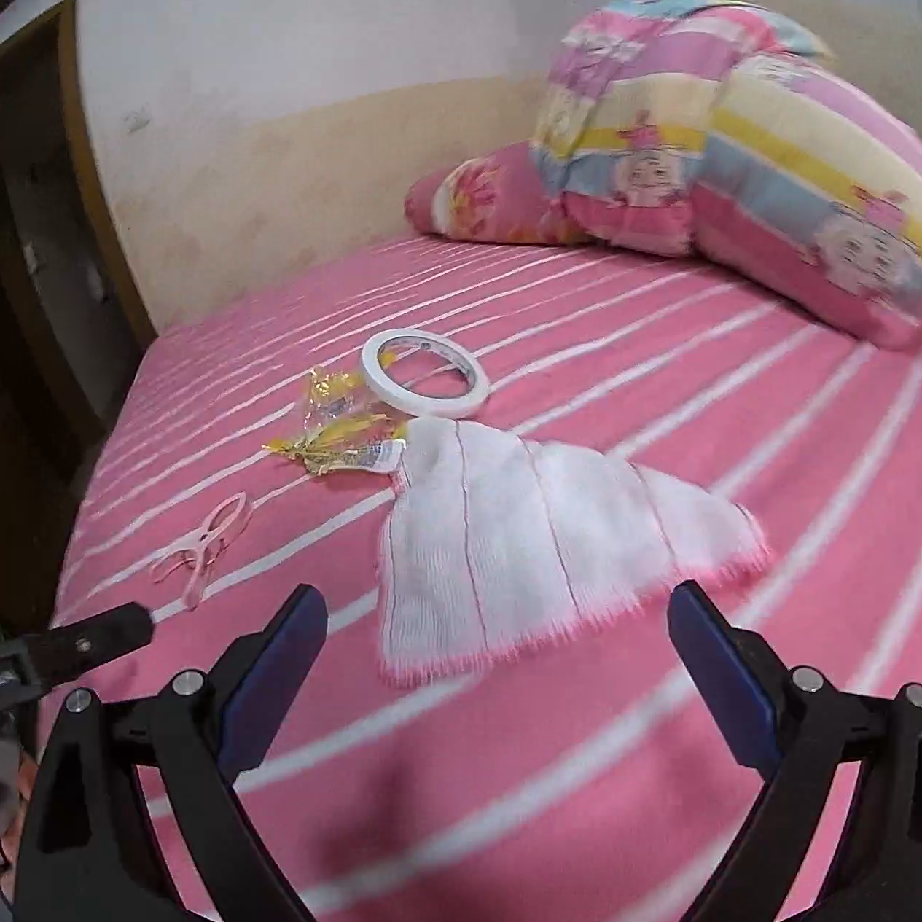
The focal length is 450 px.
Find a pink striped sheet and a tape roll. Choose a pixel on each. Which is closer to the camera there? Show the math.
Pink striped sheet: at (566, 794), depth ≈ 13.0 cm
Tape roll: at (384, 386), depth ≈ 30.4 cm
Compare the depths: 13.0 < 30.4
Closer to the camera: pink striped sheet
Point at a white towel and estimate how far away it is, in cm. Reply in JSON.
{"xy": [514, 544], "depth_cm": 21.4}
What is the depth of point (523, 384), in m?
0.356
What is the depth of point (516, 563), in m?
0.208
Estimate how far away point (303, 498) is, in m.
0.291
